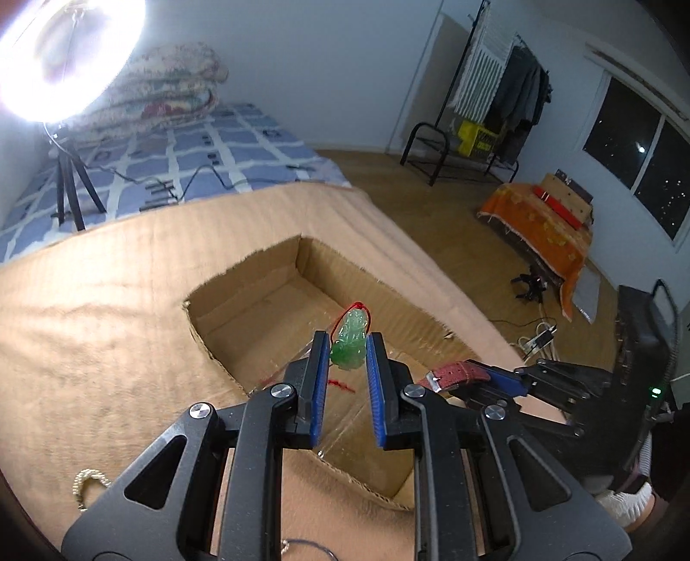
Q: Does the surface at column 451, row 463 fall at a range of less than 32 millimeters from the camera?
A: no
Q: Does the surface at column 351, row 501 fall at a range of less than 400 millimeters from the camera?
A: yes
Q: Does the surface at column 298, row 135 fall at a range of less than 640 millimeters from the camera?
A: no
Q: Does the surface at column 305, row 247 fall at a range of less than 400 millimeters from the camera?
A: yes
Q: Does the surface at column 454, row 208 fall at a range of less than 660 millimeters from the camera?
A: no
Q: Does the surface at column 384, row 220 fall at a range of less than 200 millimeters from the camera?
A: no
